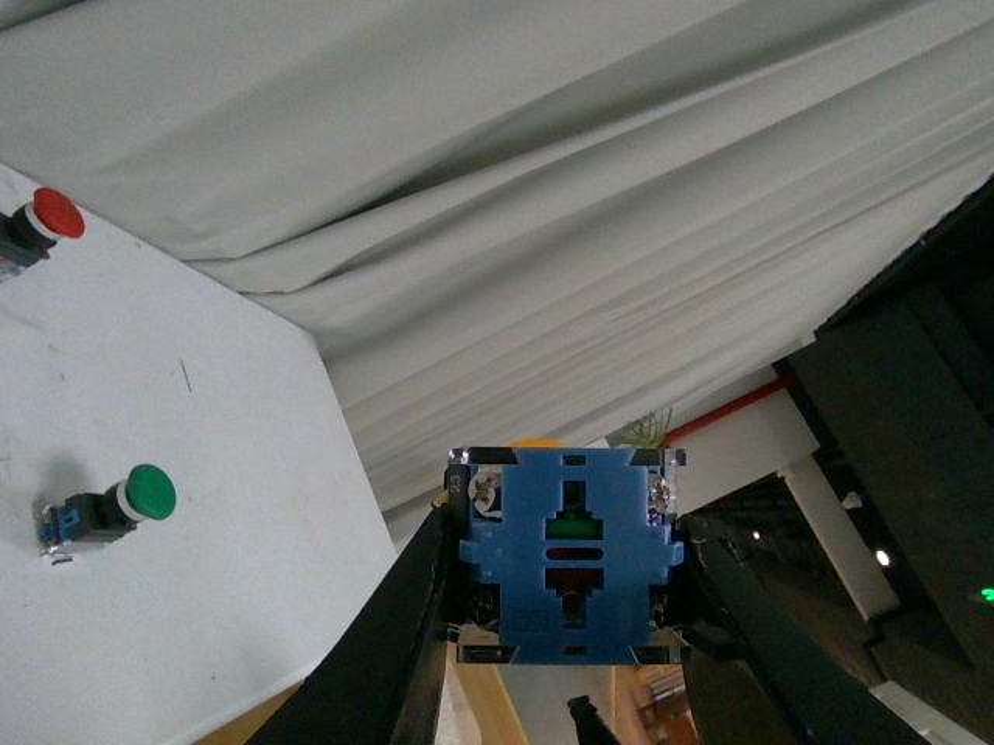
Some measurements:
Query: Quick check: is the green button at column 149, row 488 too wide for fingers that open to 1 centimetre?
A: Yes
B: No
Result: A
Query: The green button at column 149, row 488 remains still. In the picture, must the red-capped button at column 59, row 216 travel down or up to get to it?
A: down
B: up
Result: A
